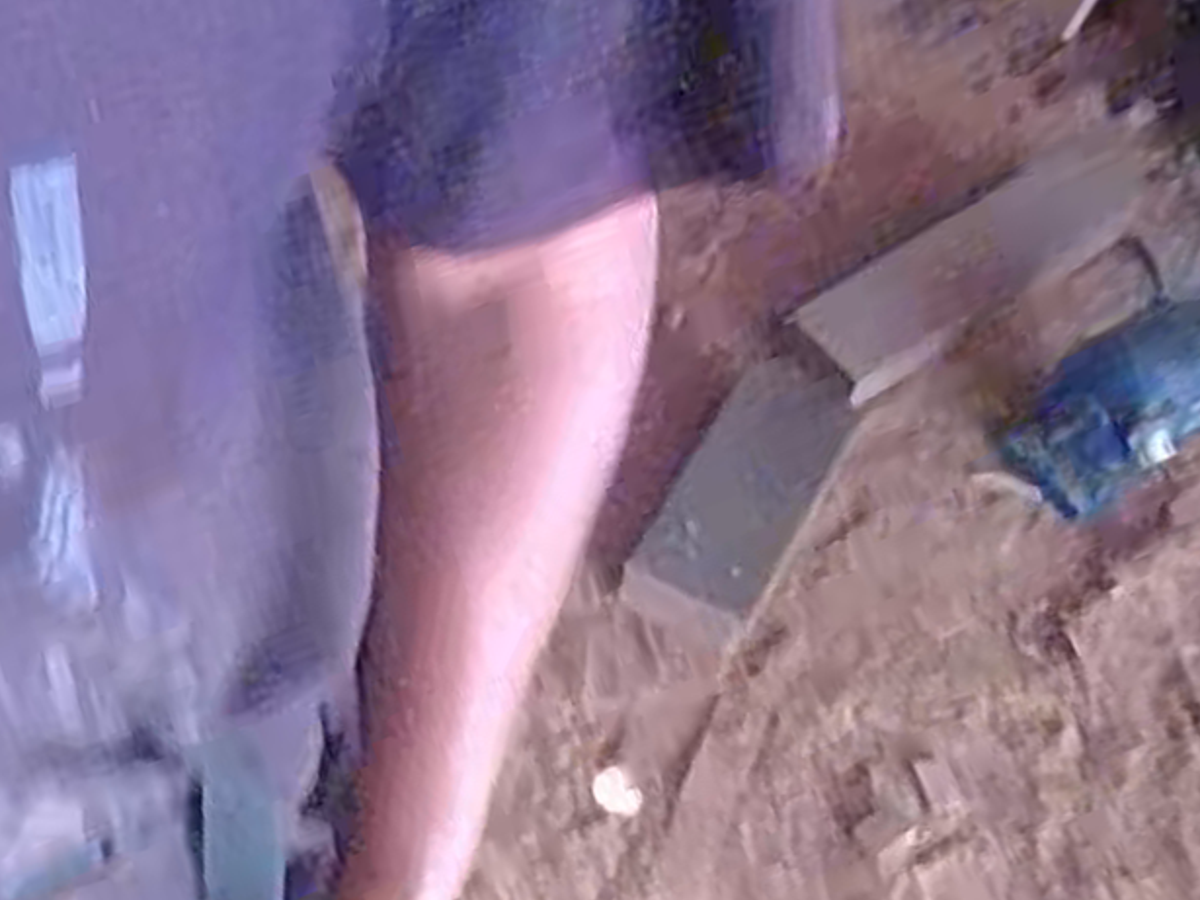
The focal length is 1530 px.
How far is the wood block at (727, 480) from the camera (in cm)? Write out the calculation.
Edges: (822, 373), (666, 627)
Actual size: about 31.1 cm
Size in pixels = sqrt((822 - 666)^2 + (627 - 373)^2) = 298 px
Depth = focal length * actual size / size in pixels = 1530 * 31.1 / 298 = 159.7 cm
